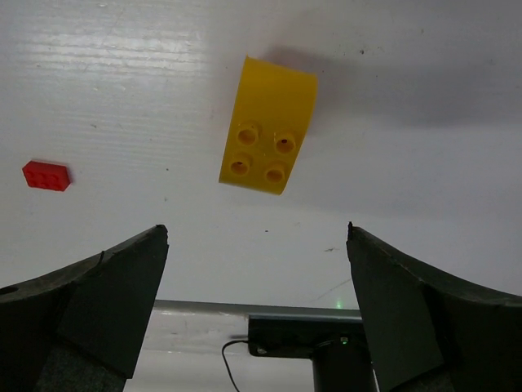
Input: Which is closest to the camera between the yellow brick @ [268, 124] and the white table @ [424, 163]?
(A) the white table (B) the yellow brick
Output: B
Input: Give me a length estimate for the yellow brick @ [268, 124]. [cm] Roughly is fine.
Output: 6 cm.
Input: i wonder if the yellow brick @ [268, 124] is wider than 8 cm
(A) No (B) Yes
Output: A
